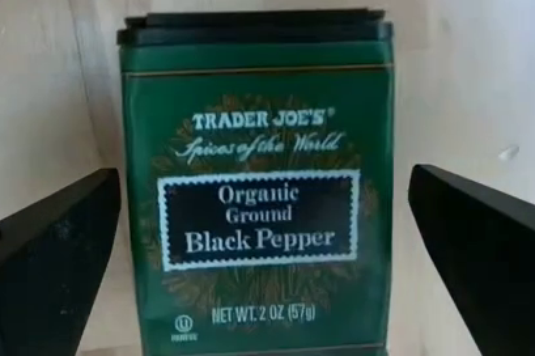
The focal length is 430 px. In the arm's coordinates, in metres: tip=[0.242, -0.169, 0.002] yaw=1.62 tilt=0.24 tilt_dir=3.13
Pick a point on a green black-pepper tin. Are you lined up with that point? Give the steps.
Green black-pepper tin: pixel (257, 186)
Spot straight below the gripper: (276, 190)
Gap right in the picture ≈ -0.006 m
Gap up in the picture ≈ 0.006 m
Picture right, in the arm's axes = (cos(yaw), sin(yaw)) = (cos(1.62), sin(1.62)) = (-0.049, 0.999)
Picture up, in the arm's axes = (-sin(yaw), cos(yaw)) = (-0.999, -0.049)
Move = gap right × picture right + gap up × picture up = -0.006 × (-0.049, 0.999) + 0.006 × (-0.999, -0.049) = (-0.006, -0.006) m
Target = tip + move = (0.242, -0.169) + (-0.006, -0.006) = (0.236, -0.175) m
Distance to move = √((-0.006)² + (-0.006)²) = 0.008 m
Lined up (within 0.02 m)? 0.008 < 0.02, so yes
